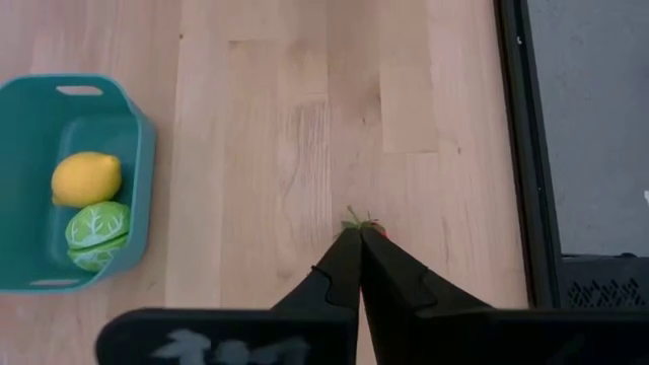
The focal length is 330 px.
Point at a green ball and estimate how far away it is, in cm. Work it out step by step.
Location: (97, 227)
Edges: (78, 212), (117, 251)
Span in pixels = √((117 − 78)² + (251 − 212)²) = 55 px
Actual span ≈ 4.0 cm
Distance from the camera = focal length × actual span / span in pixels = 330 × 4.0 / 55 = 24.0 cm
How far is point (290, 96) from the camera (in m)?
0.30
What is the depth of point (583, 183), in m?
1.08
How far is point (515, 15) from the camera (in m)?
0.29
